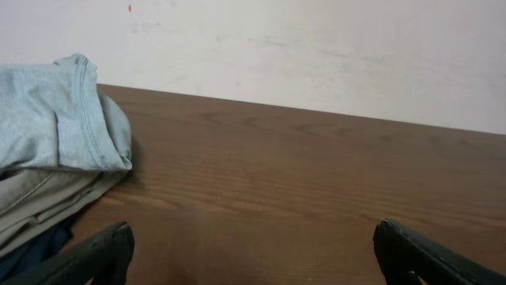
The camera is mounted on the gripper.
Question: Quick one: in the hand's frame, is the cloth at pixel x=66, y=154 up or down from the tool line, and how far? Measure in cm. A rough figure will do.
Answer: 4 centimetres down

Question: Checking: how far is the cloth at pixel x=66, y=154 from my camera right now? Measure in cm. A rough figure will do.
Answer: 23 centimetres

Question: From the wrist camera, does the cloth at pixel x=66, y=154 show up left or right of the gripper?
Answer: left

